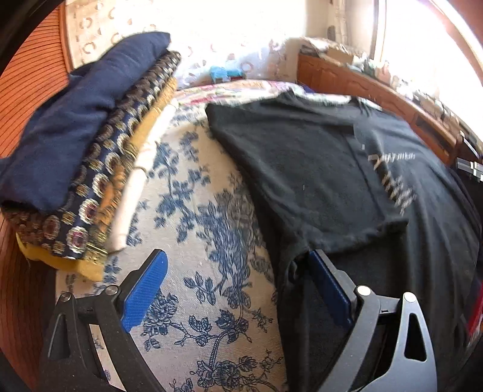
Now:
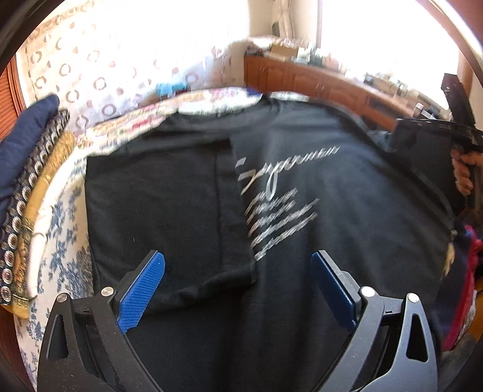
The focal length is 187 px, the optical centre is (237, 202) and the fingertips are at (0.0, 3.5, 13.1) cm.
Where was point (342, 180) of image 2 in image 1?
[422, 178]
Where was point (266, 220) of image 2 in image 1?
[396, 192]
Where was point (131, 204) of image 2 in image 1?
[286, 156]
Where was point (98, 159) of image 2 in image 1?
[224, 108]
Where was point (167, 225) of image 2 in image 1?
[331, 180]
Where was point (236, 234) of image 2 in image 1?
[383, 196]
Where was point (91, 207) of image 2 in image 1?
[243, 150]
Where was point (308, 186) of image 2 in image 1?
[406, 176]
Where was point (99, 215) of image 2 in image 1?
[255, 159]
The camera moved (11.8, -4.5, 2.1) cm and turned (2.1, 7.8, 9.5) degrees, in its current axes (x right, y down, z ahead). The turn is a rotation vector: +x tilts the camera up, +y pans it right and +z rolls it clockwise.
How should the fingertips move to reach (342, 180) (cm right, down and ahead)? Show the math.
Same point in image 1: (422, 178)
Lens distortion: too large to triangulate
Depth ≈ 18.3 cm
Right of the camera ≈ 11.7 cm
Down from the camera ≈ -2.5 cm
Offset = (right, down, depth) − fingertips = (11.7, -2.5, 18.3) − (0.0, 3.5, 13.1) = (11.7, -6.0, 5.2) cm
Between the fingers? no
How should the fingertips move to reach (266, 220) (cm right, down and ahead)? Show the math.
Same point in image 1: (396, 192)
Lens distortion: too large to triangulate
Depth ≈ 14.6 cm
Right of the camera = (x − centre x) × depth / focal length = (266 − 237) × 14.6 / 187 = 2.3 cm
Down from the camera = (y − centre y) × depth / focal length = (220 − 202) × 14.6 / 187 = 1.4 cm
Offset = (right, down, depth) − fingertips = (2.3, 1.4, 14.6) − (0.0, 3.5, 13.1) = (2.3, -2.1, 1.5) cm
Between the fingers? no
